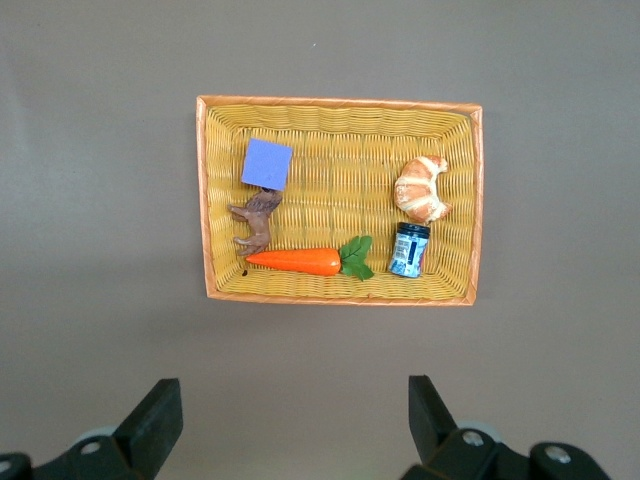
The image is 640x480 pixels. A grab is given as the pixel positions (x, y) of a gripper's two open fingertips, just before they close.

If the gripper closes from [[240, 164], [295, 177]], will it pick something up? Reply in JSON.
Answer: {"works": true}

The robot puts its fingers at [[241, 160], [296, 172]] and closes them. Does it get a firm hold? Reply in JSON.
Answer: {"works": true}

